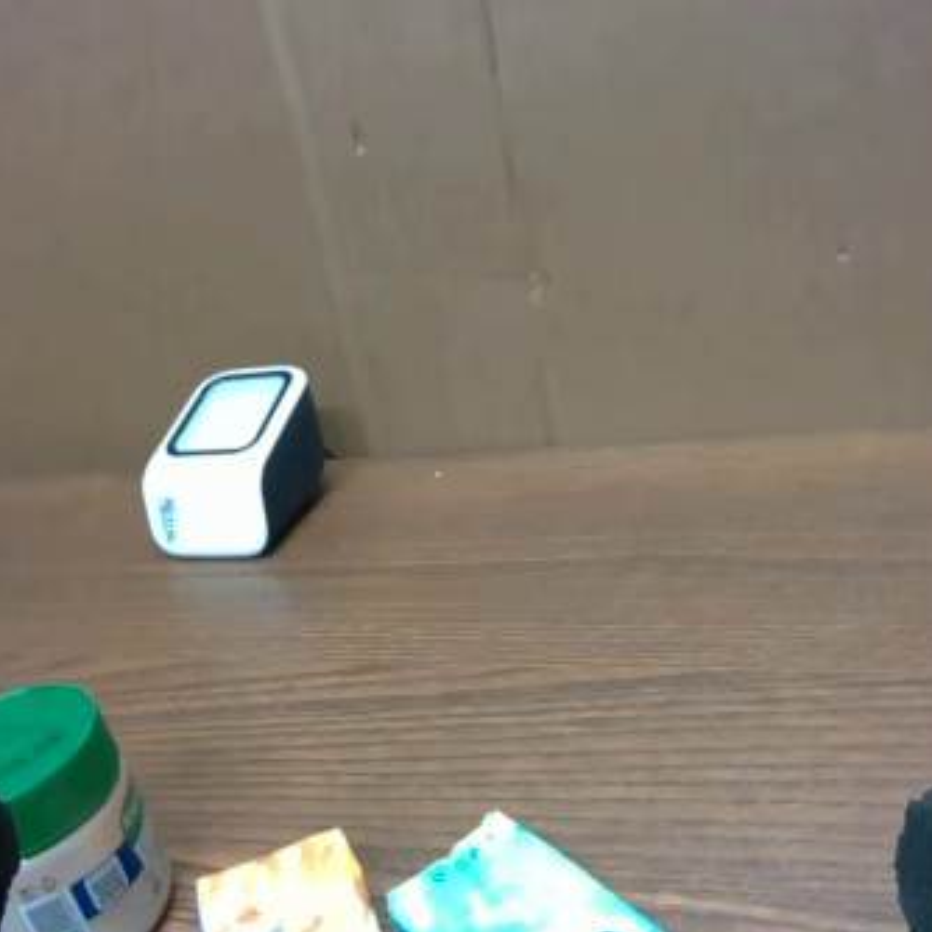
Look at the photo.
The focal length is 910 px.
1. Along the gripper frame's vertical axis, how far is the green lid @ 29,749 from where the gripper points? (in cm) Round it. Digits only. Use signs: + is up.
-13
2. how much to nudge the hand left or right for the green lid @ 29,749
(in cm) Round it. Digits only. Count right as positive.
-15
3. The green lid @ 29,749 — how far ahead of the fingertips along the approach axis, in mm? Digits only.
162
